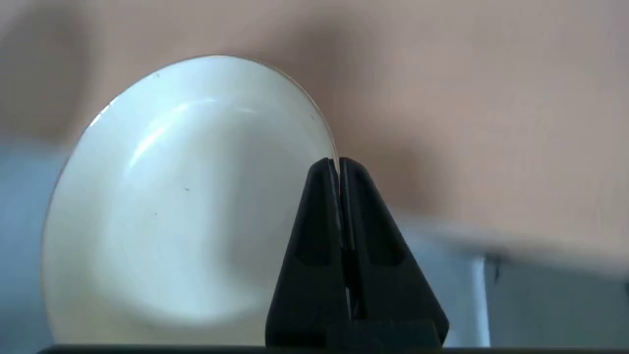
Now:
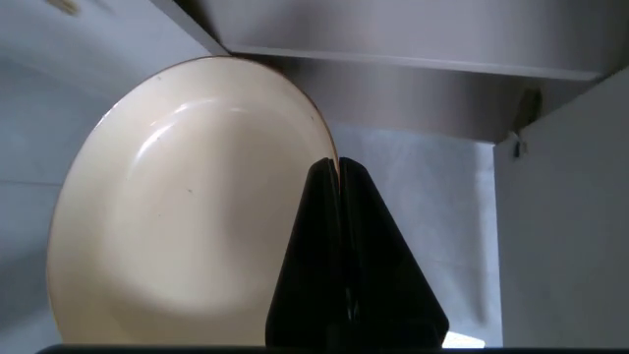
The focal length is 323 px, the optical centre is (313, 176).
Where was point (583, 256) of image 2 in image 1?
out of view
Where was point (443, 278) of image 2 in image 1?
out of view
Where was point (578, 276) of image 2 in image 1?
out of view
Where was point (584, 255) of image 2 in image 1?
out of view
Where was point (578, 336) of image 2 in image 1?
out of view
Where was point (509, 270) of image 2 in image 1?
out of view
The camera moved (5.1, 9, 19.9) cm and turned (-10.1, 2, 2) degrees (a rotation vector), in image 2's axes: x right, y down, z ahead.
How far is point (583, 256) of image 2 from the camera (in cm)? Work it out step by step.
Match in image 1: out of view, so can't triangulate
Depth by eye ≈ 32.5 cm
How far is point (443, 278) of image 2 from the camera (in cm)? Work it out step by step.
Match in image 1: out of view, so can't triangulate
Depth by eye ≈ 69.0 cm
